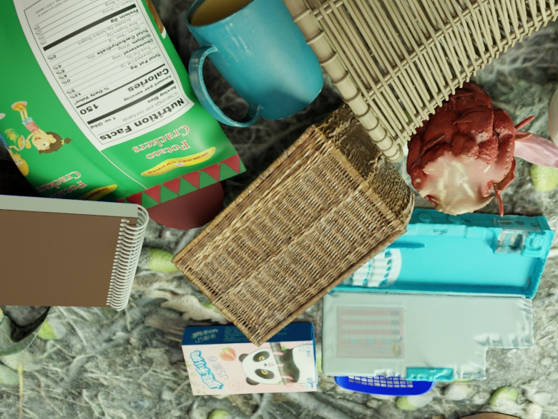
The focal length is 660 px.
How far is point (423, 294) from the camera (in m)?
0.65
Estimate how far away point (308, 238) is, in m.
0.53
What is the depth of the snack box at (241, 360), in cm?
77.9
